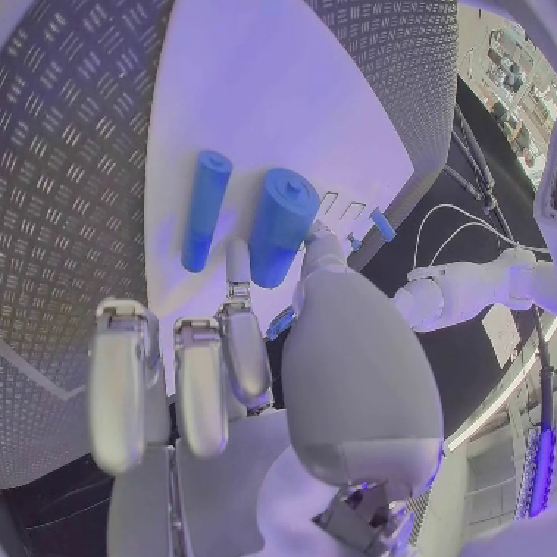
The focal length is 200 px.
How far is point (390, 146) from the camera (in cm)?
17.2
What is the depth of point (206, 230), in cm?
8.6
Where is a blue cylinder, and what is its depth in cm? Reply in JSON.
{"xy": [212, 171], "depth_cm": 6.8}
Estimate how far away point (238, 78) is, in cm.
6.0
